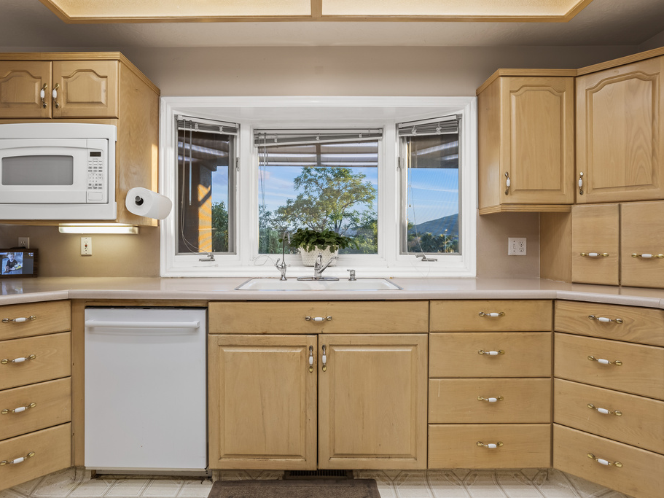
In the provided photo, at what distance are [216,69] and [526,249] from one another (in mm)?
2188

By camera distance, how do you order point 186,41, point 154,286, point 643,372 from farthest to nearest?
point 186,41
point 154,286
point 643,372

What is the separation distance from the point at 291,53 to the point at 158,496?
2402 mm

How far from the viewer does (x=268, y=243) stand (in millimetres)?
2572

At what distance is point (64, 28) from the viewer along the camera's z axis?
222 cm

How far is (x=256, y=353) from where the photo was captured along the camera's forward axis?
1715mm

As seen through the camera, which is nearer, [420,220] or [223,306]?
[223,306]

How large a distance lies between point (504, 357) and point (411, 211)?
1.13 meters

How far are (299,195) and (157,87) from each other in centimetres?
105

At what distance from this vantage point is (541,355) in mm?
1696

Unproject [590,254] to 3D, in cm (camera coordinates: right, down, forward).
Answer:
(131, 3, 192)

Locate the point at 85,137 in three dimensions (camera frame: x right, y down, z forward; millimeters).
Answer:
(-1226, -557, 1986)

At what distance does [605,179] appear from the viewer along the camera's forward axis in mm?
1861

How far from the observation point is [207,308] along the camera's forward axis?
1.75m

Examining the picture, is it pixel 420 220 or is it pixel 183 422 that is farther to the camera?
pixel 420 220

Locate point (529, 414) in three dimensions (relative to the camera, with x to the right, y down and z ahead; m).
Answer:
(0.88, 0.74, 1.70)

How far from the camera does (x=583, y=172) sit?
1931mm

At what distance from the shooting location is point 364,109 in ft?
7.75

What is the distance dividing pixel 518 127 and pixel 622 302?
99 centimetres

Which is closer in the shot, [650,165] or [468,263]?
[650,165]

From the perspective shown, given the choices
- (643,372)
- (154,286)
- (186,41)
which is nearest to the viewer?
(643,372)

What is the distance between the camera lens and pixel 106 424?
176 centimetres

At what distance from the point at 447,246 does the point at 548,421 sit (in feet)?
3.70
